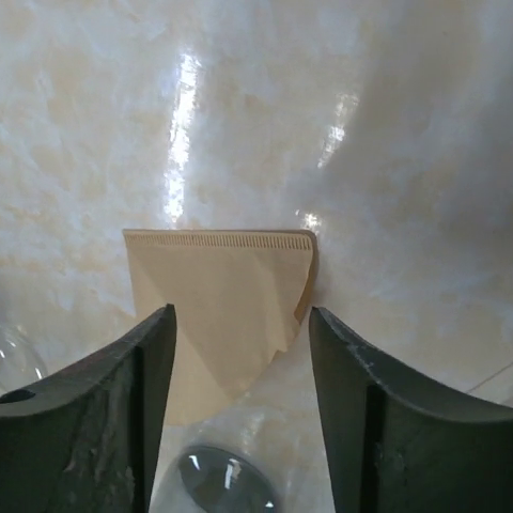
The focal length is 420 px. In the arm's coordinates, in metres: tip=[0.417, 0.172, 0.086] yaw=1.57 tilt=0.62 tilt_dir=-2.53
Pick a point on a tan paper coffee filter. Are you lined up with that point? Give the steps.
Tan paper coffee filter: at (237, 288)
Going straight down, the gripper lands at: (295, 256)
Offset right in the image ≈ -0.028 m
Offset up in the image ≈ -0.020 m
Image right, in the arm's axes = (cos(yaw), sin(yaw)) = (cos(1.57), sin(1.57)) = (0.001, 1.000)
Image up, in the arm's axes = (-sin(yaw), cos(yaw)) = (-1.000, 0.001)
Move = offset right × image right + offset up × image up = -0.028 × (0.001, 1.000) + (-0.020) × (-1.000, 0.001) = (0.020, -0.028) m
Goal = tip + move = (0.417, 0.172) + (0.020, -0.028) = (0.437, 0.144) m
Length of the move = √(0.020² + (-0.028)²) = 0.034 m
Lined up (within 0.02 m)? 0.034 ≥ 0.02, so no
